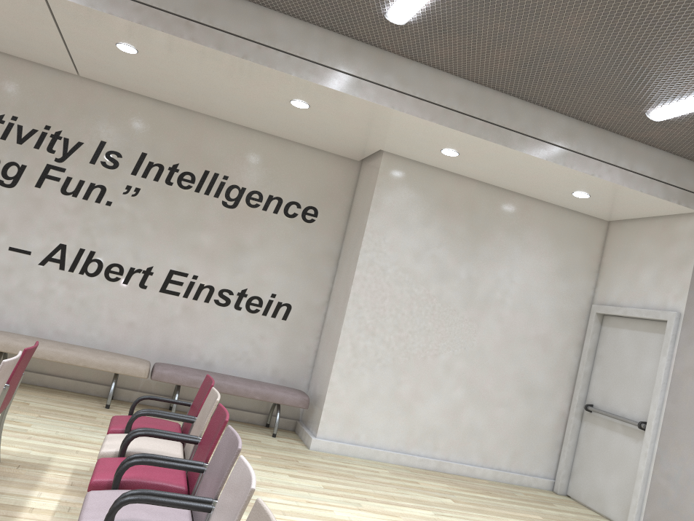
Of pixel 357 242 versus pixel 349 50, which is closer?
pixel 349 50

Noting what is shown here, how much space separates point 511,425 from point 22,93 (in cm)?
693

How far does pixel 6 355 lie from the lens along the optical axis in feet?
23.0

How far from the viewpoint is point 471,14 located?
4911mm

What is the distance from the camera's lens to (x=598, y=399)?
7832 millimetres

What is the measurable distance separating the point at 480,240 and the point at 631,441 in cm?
282

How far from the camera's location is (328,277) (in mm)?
8221

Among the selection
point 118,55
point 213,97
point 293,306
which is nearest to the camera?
point 118,55

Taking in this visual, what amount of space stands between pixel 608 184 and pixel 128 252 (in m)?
5.38

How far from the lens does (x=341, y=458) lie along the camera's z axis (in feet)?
23.4

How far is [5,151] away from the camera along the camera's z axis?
23.7ft

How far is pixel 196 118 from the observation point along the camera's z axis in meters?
7.79

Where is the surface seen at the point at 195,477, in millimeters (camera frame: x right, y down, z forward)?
(-856, 1227, 3644)

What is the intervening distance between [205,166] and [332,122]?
1872 mm

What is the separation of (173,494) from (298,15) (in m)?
4.23

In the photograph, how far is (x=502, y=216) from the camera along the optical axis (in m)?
7.96

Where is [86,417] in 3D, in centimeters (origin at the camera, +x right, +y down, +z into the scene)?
(-256, 154, 634)

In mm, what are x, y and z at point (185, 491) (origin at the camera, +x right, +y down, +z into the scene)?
(-861, 1230, 3432)

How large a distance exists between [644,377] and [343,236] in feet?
12.8

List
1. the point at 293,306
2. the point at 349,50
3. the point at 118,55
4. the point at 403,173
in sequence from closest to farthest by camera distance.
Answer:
the point at 349,50 < the point at 118,55 < the point at 403,173 < the point at 293,306

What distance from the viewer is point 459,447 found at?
7.78 m

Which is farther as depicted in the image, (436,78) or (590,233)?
(590,233)

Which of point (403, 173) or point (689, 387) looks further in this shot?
point (403, 173)
